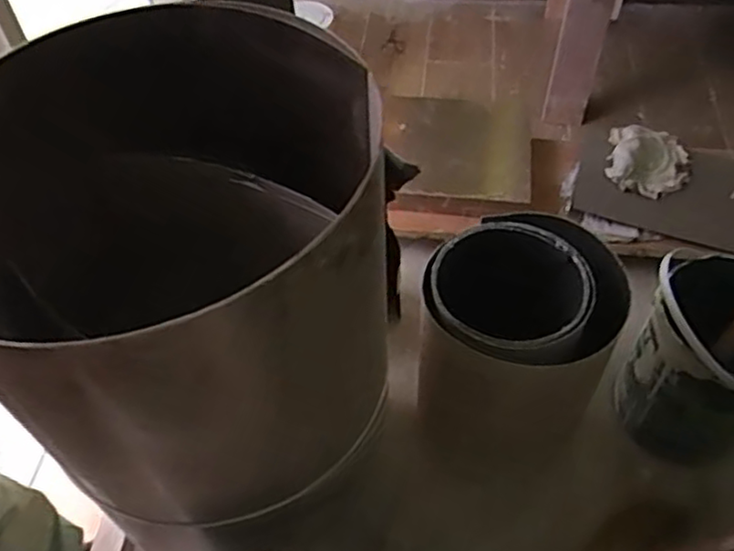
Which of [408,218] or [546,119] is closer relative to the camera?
[408,218]

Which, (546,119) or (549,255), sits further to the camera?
(546,119)

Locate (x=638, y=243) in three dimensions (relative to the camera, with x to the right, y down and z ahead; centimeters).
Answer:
(42.6, -5.1, 106.4)

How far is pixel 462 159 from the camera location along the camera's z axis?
113.3 centimetres

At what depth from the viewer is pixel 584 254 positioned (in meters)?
0.723

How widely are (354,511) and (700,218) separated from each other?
73.0cm

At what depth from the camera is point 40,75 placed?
19.85 inches

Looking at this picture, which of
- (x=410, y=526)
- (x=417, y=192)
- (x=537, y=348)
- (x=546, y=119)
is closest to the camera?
(x=537, y=348)

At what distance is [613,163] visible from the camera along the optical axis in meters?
1.143

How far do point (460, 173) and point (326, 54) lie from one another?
0.672m

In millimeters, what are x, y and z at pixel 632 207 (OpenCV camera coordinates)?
(438, -112, 1120)

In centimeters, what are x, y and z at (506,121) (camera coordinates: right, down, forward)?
(24.2, -26.6, 117.6)

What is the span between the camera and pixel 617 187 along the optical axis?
3.699 ft

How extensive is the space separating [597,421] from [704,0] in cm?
218.6

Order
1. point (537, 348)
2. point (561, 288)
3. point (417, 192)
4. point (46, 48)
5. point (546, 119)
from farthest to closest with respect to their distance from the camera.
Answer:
point (546, 119)
point (417, 192)
point (561, 288)
point (537, 348)
point (46, 48)

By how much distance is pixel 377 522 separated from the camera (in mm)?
850

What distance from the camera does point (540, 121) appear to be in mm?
2029

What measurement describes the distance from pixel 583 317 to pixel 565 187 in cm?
53.7

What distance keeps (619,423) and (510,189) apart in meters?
0.389

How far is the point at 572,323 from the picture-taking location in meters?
0.665

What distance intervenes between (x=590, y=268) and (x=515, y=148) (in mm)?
459

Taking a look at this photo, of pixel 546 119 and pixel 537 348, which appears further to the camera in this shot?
pixel 546 119

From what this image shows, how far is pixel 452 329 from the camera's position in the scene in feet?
2.182
